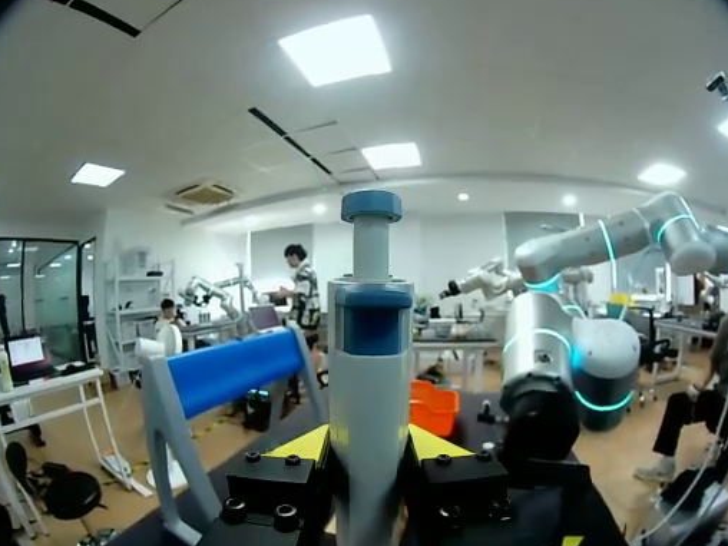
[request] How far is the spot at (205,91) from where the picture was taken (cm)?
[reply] 177.6 cm or so.
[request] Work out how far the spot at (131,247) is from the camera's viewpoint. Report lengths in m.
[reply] The camera is 3.785 m from the spot at (131,247).
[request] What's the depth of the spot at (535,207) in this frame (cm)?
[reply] Maybe 470.4 cm.
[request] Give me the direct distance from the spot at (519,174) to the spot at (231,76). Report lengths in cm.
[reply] My estimate is 360.1 cm.
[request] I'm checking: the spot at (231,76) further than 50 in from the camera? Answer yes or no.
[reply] Yes.
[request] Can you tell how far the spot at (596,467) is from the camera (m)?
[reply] The camera is 1.161 m from the spot at (596,467).
